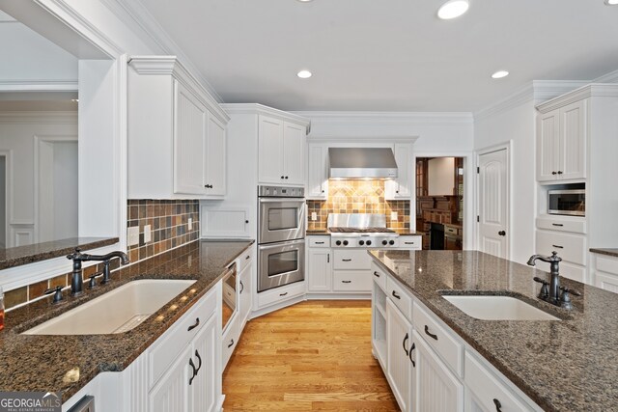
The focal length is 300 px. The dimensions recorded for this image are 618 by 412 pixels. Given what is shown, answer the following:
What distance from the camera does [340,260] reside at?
13.4ft

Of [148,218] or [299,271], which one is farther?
[299,271]

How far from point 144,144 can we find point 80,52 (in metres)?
0.59

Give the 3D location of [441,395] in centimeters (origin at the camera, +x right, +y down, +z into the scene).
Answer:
(55, 79, 125)

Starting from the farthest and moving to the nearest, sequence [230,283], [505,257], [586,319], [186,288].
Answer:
[505,257], [230,283], [186,288], [586,319]

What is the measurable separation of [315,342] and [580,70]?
383 centimetres

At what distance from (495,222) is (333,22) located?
3.34 m

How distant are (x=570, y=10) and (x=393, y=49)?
3.96ft

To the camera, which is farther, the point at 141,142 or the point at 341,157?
the point at 341,157

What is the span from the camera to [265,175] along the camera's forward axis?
3.53 metres

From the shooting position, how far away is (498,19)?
7.18 feet

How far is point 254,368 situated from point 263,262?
123cm

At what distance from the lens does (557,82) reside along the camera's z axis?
3326 mm

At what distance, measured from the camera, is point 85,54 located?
1769mm

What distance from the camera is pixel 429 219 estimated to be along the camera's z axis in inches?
282

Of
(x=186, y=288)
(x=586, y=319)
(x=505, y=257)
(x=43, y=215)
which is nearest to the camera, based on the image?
(x=586, y=319)

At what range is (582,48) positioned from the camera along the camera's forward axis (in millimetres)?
2629

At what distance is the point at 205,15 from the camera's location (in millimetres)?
2152

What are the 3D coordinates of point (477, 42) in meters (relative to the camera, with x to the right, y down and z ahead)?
(1.41, -1.37, 2.52)

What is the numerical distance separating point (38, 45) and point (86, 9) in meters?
0.75

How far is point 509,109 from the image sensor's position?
3773 mm

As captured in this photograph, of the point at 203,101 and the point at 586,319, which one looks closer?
the point at 586,319

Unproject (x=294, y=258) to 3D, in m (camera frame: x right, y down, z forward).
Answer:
(-0.19, 0.67, 3.83)
